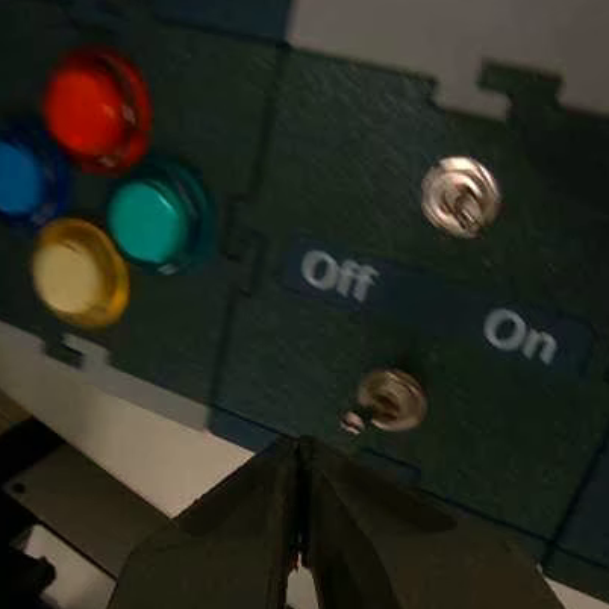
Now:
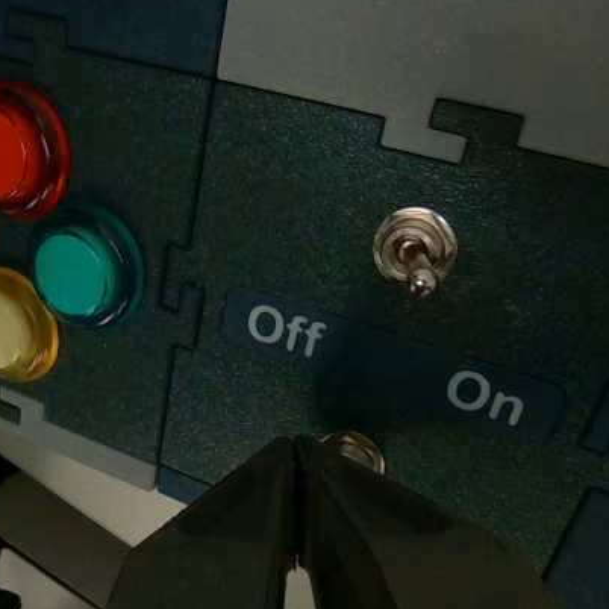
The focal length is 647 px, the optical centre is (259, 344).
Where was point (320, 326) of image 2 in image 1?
[370, 271]
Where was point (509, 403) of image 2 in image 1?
[543, 342]
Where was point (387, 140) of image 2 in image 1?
[437, 100]
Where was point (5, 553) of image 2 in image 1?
[37, 529]
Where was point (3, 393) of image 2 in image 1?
[69, 339]
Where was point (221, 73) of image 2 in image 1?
[292, 41]
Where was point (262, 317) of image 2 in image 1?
[318, 263]
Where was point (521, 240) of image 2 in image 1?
[558, 189]
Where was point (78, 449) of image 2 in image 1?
[136, 392]
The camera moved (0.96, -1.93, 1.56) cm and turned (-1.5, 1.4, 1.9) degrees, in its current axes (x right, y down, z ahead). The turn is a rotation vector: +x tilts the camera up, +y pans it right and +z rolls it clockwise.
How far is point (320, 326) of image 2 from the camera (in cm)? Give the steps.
Match in image 1: (370, 271)
Lens distortion: small
Corrected for the turn = (370, 271) rotated by (1.5, -1.4, -1.9) degrees = (351, 251)
Disparity in y = 251 - 326 = -75 px
Pixels from centre = 251 - 344 = -93 px
Depth = (focal length * move down - pixels from centre * move ahead) / disparity = (647 * (-1.93) - (-93) * 1.56) / (-75) = (-1248.71 - (-145.08)) / (-75) = -1103.63 / (-75) = 14.7 cm
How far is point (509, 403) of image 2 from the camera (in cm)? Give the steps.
Match in image 1: (543, 342)
Lens distortion: small
Corrected for the turn = (543, 342) rotated by (1.5, -1.4, -1.9) degrees = (524, 316)
Disparity in y = 316 - 403 = -87 px
Pixels from centre = 316 - 344 = -28 px
Depth = (focal length * move down - pixels from centre * move ahead) / disparity = (647 * (-1.93) - (-28) * 1.56) / (-87) = (-1248.71 - (-43.68)) / (-87) = -1205.03 / (-87) = 13.9 cm
